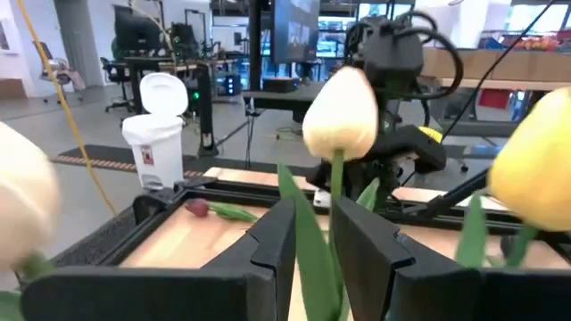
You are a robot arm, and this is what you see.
point (62, 169) depth from viewpoint (centimeters) = 283
point (508, 160) depth from viewpoint (centimeters) = 10
point (457, 277) depth from viewpoint (centimeters) = 4
point (431, 224) depth from viewpoint (centimeters) = 58
point (493, 239) depth from viewpoint (centimeters) = 55
point (201, 125) depth from viewpoint (centimeters) = 330
lens-to-point (427, 211) distance (centimeters) = 58
